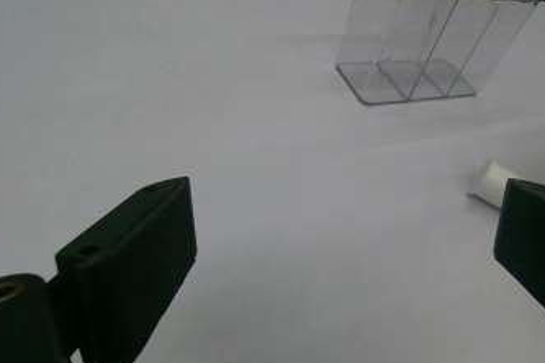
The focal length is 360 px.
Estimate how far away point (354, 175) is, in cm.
23.1
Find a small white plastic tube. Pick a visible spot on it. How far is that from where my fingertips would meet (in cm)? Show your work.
Where the fingertips would meet: at (354, 197), depth ~ 11.2 cm
Small white plastic tube: at (486, 185), depth ~ 22.8 cm
Ahead = object depth - fingertip depth = 22.8 - 11.2 = 11.6 cm
Right of the fingertips ~ 9.6 cm
Down from the fingertips ~ -0.6 cm
Straight-line distance = sqrt(ahead**2 + right**2 + down**2) = sqrt(11.6**2 + 9.6**2 + (-0.6)**2) = 15.1 cm
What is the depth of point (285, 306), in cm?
16.7
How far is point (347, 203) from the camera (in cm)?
21.5
